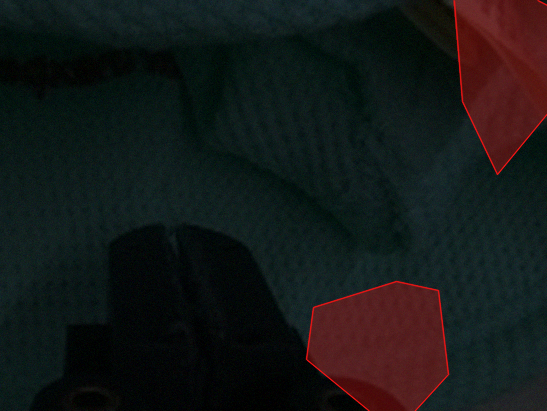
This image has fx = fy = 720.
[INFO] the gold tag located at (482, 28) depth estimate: 8 centimeters.
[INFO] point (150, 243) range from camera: 9 centimeters.
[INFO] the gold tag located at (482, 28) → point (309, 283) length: 6 centimeters.
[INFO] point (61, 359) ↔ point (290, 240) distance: 4 centimeters.
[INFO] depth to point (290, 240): 12 centimeters.
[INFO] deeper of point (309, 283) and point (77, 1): Point (309, 283).
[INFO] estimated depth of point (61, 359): 9 centimeters.
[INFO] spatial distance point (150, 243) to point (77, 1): 3 centimeters.
